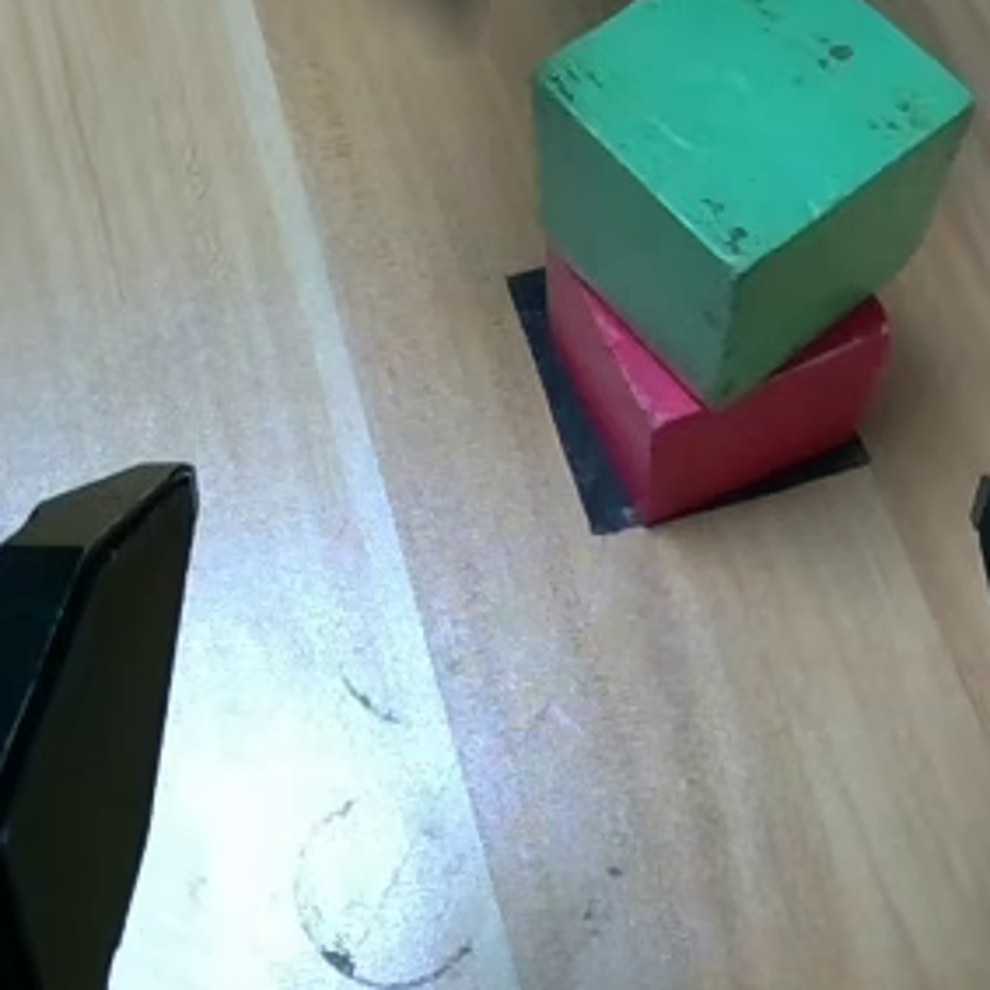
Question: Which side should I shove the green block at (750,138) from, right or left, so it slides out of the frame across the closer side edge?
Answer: Left.

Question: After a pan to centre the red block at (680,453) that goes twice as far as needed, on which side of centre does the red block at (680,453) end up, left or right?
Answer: Left.

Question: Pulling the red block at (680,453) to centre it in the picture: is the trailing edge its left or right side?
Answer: Right.

